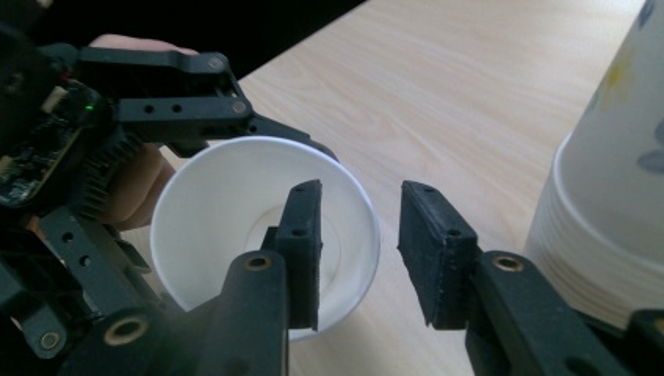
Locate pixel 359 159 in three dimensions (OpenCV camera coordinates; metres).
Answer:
(0.025, -0.026, 0.297)

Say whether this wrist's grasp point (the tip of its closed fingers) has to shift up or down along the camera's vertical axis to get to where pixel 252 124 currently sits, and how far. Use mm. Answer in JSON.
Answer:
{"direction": "up", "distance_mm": 34}

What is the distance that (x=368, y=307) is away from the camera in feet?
0.71

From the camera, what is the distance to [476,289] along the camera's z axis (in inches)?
2.90

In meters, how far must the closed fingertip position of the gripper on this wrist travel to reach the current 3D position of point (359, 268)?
0.03

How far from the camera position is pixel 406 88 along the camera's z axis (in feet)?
1.11

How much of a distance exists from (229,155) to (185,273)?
0.127 ft

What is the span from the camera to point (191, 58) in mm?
138

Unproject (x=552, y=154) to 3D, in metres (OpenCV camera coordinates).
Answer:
(0.162, -0.025, 0.247)

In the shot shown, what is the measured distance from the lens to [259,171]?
0.13 meters

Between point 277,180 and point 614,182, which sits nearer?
point 614,182

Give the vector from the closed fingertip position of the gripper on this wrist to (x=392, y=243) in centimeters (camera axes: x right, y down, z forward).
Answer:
(3.4, 3.0, 12.7)

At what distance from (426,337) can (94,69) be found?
208 millimetres

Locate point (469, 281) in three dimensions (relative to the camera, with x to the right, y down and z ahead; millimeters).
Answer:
(32, 21, 77)

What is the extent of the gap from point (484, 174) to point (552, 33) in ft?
0.62

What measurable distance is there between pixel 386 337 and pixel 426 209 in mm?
142

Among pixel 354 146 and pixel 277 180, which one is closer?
pixel 277 180

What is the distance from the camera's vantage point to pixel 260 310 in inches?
2.14

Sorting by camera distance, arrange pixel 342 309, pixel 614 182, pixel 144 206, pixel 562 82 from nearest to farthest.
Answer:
pixel 614 182 < pixel 342 309 < pixel 144 206 < pixel 562 82

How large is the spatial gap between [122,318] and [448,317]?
6.8cm

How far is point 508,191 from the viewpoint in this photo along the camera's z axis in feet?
0.78

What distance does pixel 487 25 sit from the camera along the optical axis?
364mm

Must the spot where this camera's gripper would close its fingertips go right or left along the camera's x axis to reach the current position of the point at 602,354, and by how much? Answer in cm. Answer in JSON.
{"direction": "right", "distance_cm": 3.0}

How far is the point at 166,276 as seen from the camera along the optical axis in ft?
0.30

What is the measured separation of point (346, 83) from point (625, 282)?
307 mm

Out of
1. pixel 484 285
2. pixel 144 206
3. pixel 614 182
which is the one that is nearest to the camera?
pixel 484 285

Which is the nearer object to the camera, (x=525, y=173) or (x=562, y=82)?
(x=525, y=173)
